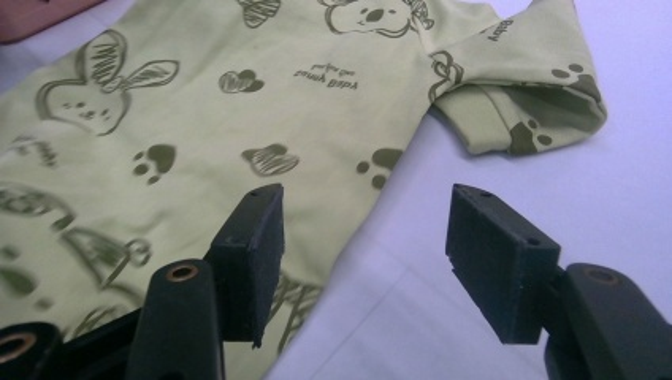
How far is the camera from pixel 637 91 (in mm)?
202

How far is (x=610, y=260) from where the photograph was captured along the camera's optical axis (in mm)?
150

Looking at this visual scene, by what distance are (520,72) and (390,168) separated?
0.298ft

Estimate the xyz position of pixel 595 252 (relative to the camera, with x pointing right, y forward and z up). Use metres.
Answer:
(0.116, 0.153, -0.028)

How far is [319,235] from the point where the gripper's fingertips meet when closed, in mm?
58

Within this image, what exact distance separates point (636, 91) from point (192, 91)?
0.915ft

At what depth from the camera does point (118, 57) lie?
25.6cm

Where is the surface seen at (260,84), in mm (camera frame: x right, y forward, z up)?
(-51, 235, 72)

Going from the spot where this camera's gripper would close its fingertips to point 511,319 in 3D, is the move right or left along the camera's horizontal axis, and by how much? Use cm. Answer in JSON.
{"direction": "right", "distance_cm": 2.9}

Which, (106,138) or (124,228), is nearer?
(124,228)

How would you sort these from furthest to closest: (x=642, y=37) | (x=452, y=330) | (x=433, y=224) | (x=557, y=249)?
(x=642, y=37)
(x=433, y=224)
(x=452, y=330)
(x=557, y=249)

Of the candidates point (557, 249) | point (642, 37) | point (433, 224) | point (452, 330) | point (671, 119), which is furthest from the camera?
point (642, 37)

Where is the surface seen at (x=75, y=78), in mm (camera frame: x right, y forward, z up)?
(-185, 243, 79)

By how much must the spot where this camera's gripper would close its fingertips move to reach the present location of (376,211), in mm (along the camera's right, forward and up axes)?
(12, 62, -5)

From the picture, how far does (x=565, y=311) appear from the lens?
6.4 cm

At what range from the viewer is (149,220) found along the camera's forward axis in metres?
0.182

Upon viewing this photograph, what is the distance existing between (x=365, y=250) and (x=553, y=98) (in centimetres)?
13.5

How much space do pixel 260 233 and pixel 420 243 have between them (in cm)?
10.3

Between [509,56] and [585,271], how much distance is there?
17.0 centimetres

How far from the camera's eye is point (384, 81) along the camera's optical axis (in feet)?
0.732

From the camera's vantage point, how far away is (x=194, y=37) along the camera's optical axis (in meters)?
0.270

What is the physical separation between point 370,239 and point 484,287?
0.085 metres

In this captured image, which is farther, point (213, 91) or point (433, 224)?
point (213, 91)

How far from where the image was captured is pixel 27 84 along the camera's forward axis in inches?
9.02

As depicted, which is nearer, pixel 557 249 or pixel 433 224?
pixel 557 249

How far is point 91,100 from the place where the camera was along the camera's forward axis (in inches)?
9.51

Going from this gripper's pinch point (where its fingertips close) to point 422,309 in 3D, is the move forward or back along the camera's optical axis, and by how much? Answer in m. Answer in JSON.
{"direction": "forward", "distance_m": 0.034}
